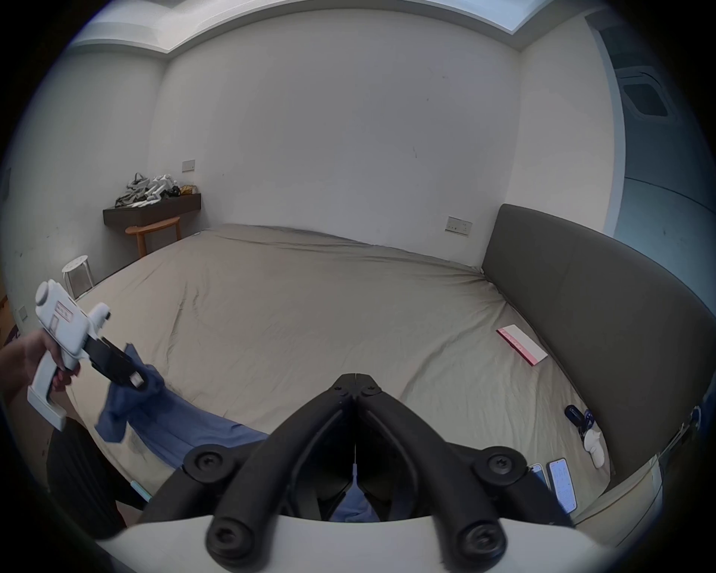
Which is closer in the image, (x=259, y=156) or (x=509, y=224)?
(x=509, y=224)

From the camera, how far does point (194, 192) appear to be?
128.9 centimetres

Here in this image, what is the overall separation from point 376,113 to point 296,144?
55.3 cm

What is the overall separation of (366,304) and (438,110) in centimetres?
127.4

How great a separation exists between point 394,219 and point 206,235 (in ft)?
4.155

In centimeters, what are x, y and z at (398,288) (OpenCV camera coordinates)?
(17.0, 0.6, 89.0)

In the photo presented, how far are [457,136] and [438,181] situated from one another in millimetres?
335

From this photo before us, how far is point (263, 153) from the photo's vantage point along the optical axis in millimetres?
1184

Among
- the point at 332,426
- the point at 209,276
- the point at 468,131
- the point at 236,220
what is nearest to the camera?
the point at 332,426

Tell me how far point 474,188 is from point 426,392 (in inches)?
50.72

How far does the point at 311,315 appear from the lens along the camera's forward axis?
0.637 metres

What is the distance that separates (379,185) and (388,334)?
3.269ft

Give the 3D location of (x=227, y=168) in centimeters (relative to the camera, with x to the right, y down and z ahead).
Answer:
(-99.1, -89.6, 124.0)

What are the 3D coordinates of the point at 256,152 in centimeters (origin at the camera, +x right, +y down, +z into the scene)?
(-71.9, -94.5, 118.3)

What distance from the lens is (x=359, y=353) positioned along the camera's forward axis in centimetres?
52.9

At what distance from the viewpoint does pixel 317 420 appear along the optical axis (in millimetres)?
68

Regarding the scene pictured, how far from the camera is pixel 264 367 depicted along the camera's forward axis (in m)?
0.435

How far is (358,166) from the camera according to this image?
46.97 inches

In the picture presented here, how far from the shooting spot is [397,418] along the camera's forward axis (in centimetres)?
6.8

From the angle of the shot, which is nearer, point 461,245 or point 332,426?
point 332,426

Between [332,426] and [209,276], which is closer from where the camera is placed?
[332,426]

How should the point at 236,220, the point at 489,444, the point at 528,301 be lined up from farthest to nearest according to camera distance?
1. the point at 236,220
2. the point at 528,301
3. the point at 489,444

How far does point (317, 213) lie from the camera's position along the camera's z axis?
135.2cm
